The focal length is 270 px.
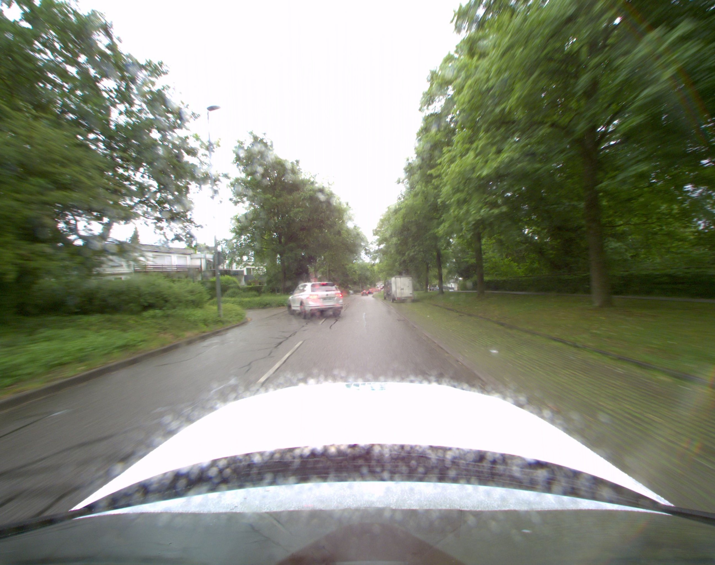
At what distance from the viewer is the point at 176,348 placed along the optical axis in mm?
7341

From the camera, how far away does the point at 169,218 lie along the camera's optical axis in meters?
13.2

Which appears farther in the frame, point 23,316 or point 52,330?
point 23,316

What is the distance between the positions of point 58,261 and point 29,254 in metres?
0.49

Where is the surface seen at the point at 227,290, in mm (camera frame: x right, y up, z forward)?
(-14250, -980, 28235)

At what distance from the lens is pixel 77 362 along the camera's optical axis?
537cm

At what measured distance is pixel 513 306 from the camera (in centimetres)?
1054

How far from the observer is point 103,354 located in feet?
19.1

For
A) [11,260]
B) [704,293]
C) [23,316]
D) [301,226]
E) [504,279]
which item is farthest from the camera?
[301,226]

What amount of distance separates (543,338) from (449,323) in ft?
10.5

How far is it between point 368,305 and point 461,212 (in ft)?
41.0

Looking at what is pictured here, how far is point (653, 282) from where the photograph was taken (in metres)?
11.2

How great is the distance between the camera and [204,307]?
1267cm

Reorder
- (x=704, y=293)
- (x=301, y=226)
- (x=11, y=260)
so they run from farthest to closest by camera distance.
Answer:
(x=301, y=226), (x=704, y=293), (x=11, y=260)

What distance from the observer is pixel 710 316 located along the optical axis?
5839mm

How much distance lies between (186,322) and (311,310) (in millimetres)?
4493

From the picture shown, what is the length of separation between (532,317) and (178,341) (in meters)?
10.6

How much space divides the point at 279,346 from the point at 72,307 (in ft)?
25.0

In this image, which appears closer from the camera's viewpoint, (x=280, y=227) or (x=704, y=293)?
(x=704, y=293)

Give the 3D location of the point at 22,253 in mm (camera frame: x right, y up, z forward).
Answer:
(-7318, 593, 5753)

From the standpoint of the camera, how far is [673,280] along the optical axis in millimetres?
10553

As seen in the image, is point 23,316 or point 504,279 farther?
point 504,279

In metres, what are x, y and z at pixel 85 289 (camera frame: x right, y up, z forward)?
(-9.31, -0.28, 8.99)
